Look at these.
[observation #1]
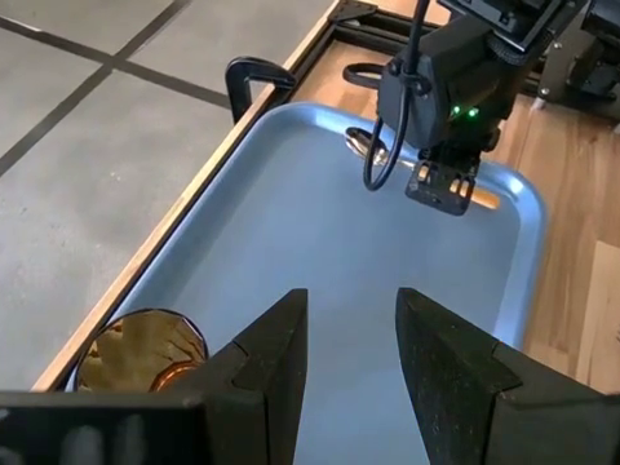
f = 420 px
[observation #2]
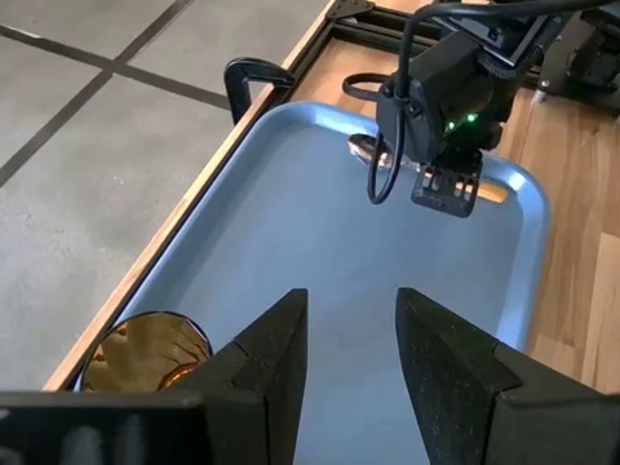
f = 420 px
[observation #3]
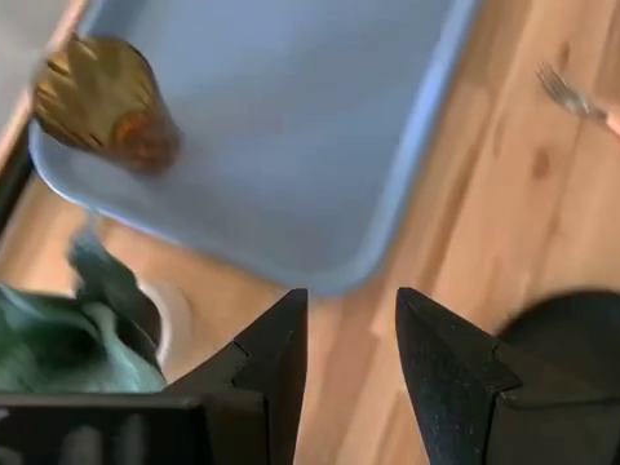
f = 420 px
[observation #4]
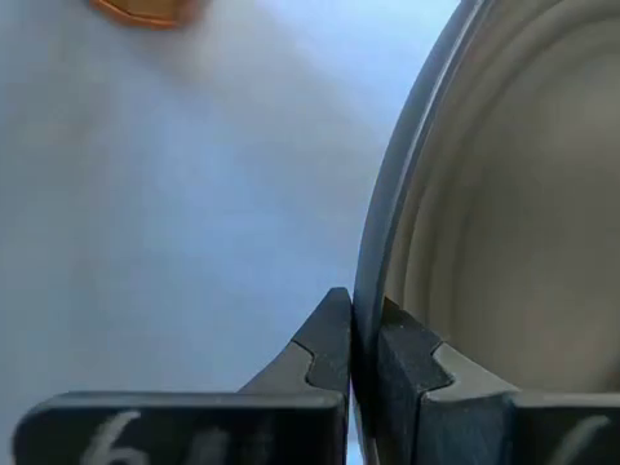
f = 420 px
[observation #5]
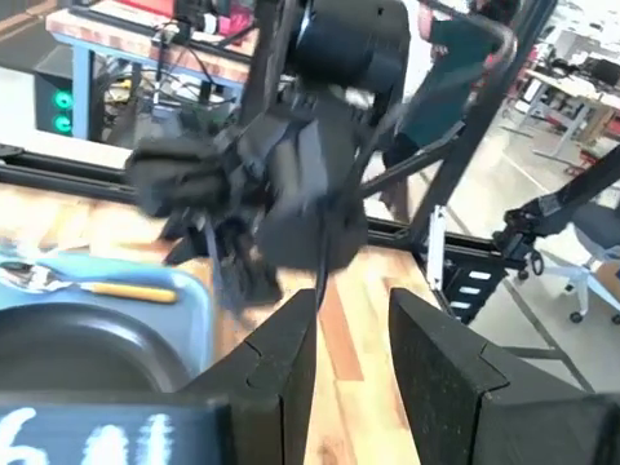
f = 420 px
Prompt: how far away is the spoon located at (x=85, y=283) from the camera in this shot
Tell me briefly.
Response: The camera is 50.8 cm from the spoon located at (x=85, y=283).

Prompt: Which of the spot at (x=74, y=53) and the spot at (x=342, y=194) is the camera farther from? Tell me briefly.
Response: That would be the spot at (x=74, y=53).

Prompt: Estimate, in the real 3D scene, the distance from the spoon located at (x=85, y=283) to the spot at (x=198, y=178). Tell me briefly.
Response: That's roughly 31.0 cm.

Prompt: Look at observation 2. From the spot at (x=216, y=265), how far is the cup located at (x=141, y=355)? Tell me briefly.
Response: roughly 16.4 cm

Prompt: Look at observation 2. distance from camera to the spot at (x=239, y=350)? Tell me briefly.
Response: That's 7.0 cm.

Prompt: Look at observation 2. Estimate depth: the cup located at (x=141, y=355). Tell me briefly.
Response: Its depth is about 29.1 cm.

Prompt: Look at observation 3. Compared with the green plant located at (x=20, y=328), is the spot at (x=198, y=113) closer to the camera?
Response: no

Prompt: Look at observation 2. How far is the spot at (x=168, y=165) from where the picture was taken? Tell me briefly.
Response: Roughly 163.1 cm.

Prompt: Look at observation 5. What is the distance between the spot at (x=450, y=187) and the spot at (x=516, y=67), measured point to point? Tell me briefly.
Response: Estimated: 21.6 cm.

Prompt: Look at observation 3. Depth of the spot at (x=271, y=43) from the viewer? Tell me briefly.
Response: Around 43.9 cm.

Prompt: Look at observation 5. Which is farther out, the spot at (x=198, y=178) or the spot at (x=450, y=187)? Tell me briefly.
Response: The spot at (x=450, y=187) is further away.

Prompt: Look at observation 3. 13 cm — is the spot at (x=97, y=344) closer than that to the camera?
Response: no

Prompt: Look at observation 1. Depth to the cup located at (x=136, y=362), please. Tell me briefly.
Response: 28.7 cm.

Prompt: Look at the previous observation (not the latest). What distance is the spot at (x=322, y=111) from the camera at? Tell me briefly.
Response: Depth: 23.8 cm.

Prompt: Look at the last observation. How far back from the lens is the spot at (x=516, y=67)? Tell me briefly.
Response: Estimated at 62.4 cm.

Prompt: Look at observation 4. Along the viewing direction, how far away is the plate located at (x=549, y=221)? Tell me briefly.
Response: Roughly 13.4 cm.

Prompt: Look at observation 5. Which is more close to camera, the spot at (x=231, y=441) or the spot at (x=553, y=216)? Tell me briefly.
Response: the spot at (x=231, y=441)

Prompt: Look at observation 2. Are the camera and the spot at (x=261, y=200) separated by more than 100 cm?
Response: no

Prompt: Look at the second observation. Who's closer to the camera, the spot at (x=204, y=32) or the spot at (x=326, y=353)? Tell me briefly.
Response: The spot at (x=326, y=353) is in front.

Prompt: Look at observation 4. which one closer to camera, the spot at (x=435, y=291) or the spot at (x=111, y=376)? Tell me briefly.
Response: Pretty sure it's the spot at (x=435, y=291).

